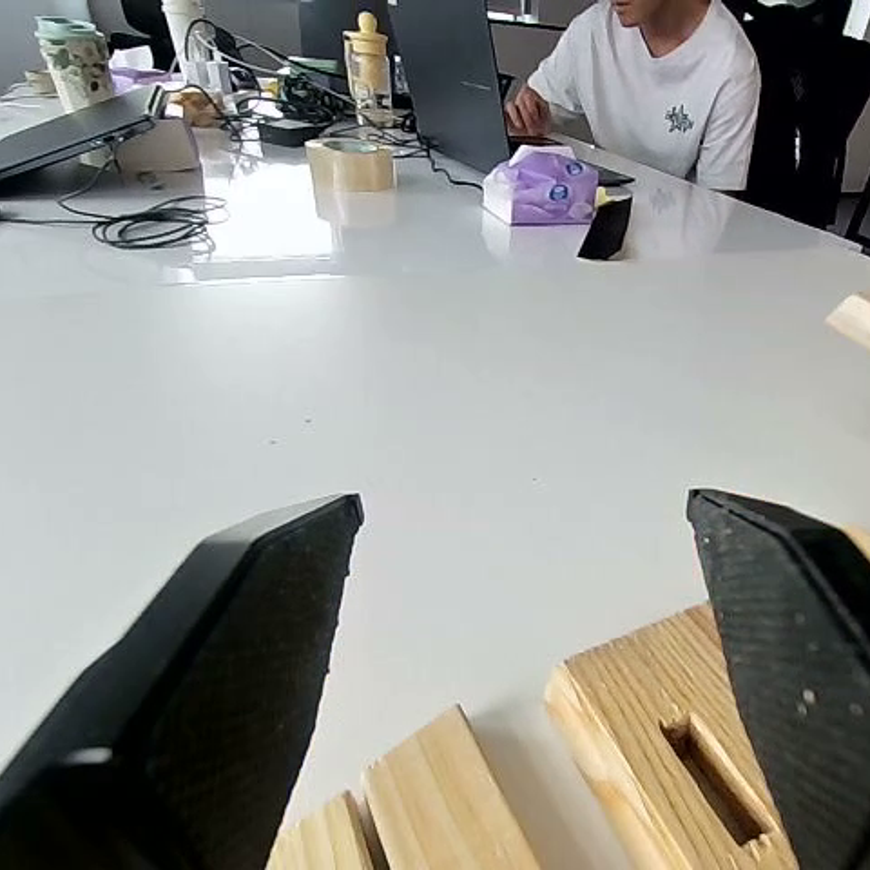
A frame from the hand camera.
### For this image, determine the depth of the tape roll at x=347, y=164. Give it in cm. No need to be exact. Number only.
73

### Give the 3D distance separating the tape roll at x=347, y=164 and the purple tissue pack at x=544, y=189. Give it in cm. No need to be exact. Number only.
28

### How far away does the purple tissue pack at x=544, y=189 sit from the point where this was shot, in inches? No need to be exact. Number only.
26

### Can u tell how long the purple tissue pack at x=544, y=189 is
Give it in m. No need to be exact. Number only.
0.14

